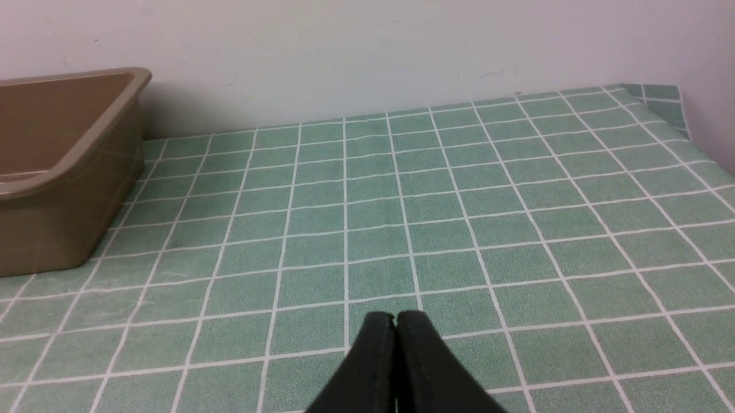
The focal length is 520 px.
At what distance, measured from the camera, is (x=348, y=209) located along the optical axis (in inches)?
17.76

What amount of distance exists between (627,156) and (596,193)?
6.9cm

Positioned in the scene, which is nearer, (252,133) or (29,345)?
(29,345)

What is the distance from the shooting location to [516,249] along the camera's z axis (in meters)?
0.383

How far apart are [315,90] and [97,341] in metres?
0.348

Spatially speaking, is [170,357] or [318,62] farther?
[318,62]

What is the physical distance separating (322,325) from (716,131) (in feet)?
1.884

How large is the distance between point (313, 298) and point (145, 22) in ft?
1.193

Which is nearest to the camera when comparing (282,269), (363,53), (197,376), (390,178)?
(197,376)

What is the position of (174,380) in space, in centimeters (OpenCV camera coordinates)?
(-12.4, 10.0, 31.7)

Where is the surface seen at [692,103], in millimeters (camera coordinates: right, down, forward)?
(373, -134, 622)

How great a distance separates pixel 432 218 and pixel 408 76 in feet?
0.735

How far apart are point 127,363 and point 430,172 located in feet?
0.953

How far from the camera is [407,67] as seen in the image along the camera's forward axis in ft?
1.894

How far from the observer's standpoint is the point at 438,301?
1.141 feet

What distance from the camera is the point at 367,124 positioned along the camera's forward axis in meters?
0.585

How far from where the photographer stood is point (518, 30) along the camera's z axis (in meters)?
0.560

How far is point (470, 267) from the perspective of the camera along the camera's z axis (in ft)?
1.219

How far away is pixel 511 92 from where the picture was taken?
1.975 feet

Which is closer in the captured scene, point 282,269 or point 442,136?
point 282,269

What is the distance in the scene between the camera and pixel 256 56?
56.1 centimetres

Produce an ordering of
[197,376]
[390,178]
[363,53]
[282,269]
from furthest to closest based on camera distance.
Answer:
[363,53] → [390,178] → [282,269] → [197,376]

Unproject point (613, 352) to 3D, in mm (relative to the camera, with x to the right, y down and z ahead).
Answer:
(135, 78, 300)
